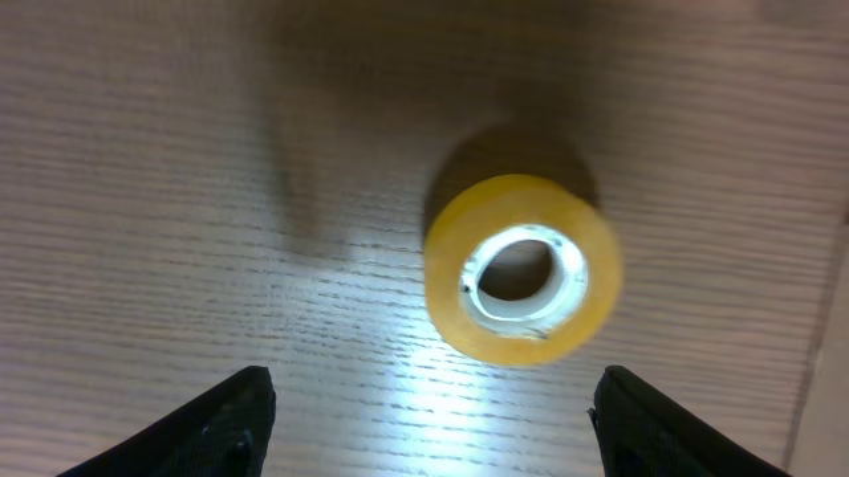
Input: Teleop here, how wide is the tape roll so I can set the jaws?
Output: 0.056 m
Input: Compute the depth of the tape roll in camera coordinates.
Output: 0.115 m
